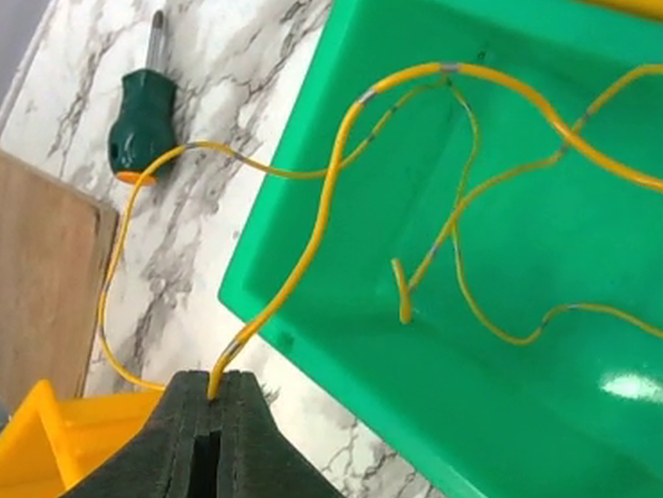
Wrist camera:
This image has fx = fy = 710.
how far past the spot at pixel (497, 212) is the spot at pixel (126, 224), depth-wise
[millimetres] No need to be exact. Answer in JSON.
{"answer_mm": 147}
how far past the spot at pixel (601, 140) is the spot at pixel (149, 266), depth-wise
[millimetres] No need to be exact. Answer in JSON.
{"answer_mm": 159}
how far past the spot at pixel (583, 219) is the spot at pixel (58, 445), depth-wise
[millimetres] No need to be exact. Answer in JSON.
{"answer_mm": 67}
Tell me how far it is between the spot at pixel (58, 445) and the spot at pixel (619, 375). [millimetres] No need to be exact. Answer in JSON.
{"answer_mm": 235}
What's the z-distance of the spot at pixel (619, 375) from the camera (millimetres)? No need to be exact. Answer in JSON.
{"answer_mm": 233}
